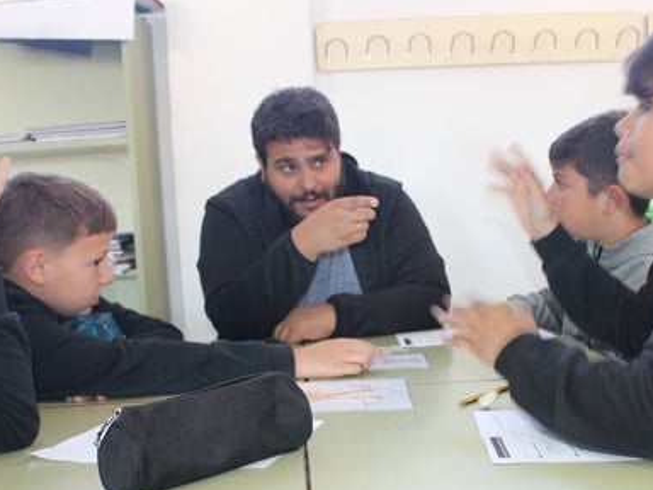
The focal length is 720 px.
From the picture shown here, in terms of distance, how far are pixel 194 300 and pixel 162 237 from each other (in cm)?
28

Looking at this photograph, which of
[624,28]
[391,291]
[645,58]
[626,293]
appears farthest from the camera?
[624,28]

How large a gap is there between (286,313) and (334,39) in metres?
1.23

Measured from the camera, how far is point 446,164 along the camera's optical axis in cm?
273

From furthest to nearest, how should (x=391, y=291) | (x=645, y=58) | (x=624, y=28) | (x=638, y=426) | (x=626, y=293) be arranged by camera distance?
1. (x=624, y=28)
2. (x=391, y=291)
3. (x=626, y=293)
4. (x=645, y=58)
5. (x=638, y=426)

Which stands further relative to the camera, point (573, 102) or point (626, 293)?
point (573, 102)

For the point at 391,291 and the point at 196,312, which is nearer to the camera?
the point at 391,291

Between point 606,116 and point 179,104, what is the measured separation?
1.49 m

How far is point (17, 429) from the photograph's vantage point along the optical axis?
0.99m

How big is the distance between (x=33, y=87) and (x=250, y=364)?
2.03 meters

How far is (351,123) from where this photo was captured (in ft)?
8.85

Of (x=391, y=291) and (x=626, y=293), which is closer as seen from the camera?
(x=626, y=293)

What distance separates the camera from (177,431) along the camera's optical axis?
83 centimetres

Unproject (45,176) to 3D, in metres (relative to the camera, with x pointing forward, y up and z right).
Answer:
(1.57, 0.15, -0.60)

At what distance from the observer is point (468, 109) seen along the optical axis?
2.68 meters

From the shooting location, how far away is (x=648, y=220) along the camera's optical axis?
186 centimetres

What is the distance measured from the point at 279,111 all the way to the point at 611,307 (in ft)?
3.39

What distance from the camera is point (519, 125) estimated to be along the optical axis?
2.69 meters

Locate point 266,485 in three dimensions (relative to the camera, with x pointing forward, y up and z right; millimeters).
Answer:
(822, -278, -69)

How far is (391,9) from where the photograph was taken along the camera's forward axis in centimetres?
267

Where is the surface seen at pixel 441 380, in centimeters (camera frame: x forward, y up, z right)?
(128, -24, 21)

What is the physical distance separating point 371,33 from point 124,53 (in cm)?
87

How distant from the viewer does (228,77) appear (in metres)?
2.62
